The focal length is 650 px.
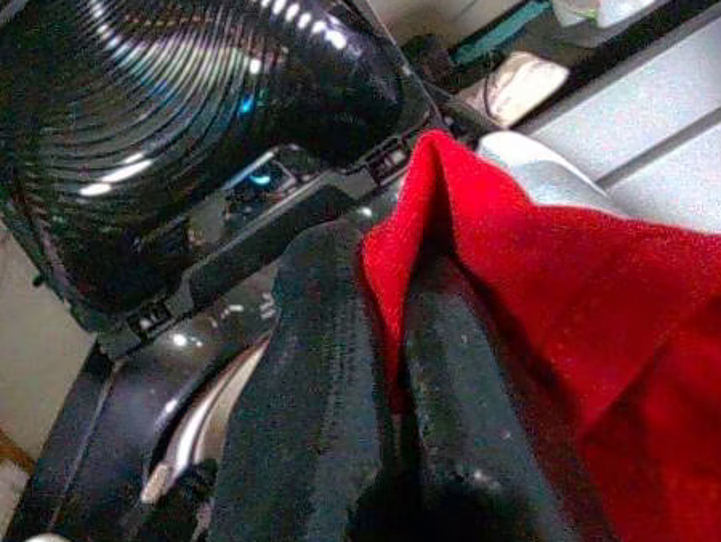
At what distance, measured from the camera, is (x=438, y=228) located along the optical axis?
0.295 feet

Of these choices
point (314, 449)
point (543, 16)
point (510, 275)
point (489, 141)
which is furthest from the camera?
point (543, 16)

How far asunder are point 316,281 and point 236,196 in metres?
0.68

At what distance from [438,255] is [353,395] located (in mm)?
30

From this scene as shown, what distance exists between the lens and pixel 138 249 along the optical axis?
0.75 m

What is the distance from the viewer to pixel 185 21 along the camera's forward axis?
25.85 inches

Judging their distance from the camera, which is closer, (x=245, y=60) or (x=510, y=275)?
(x=510, y=275)

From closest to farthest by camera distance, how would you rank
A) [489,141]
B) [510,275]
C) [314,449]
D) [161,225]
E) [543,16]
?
[314,449], [510,275], [489,141], [161,225], [543,16]

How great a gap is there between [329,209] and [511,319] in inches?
25.79

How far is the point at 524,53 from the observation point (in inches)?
44.35

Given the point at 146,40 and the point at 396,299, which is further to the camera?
the point at 146,40

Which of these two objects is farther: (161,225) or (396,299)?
(161,225)

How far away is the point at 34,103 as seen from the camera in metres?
0.70

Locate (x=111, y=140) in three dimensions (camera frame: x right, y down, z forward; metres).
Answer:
(-0.278, -0.146, 0.695)

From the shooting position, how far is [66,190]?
714 millimetres

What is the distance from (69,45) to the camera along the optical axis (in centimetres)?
68.0

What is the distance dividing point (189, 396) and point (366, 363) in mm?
787

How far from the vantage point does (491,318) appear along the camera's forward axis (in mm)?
80

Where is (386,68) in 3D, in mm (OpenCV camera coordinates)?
(28, -216, 675)

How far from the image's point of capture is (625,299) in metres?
0.07

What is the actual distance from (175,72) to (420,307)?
0.67 m

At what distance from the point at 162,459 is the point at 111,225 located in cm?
27.2

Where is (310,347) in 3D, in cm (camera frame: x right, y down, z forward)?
(-0.5, 0.8, 6.6)
